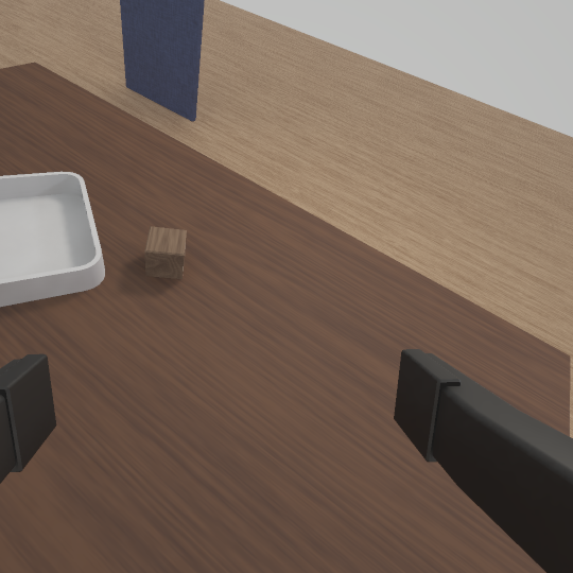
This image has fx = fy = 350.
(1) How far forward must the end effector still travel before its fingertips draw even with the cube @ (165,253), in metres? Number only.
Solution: 0.273
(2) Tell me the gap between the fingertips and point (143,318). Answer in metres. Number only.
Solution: 0.270
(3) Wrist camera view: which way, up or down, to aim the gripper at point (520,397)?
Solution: down
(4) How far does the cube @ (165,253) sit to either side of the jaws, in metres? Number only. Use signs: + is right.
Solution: -0.063
